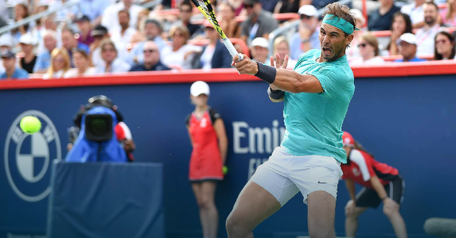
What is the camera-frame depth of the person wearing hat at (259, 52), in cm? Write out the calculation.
Opposite edges: (260, 37), (260, 62)
True size across the view ≈ 30.8 cm
Size in the image = 62 - 37 = 25 px
Focal length ≈ 1250 px
Depth = focal length * true size / size in the image = 1250 * 30.8 / 25 = 1540.0 cm
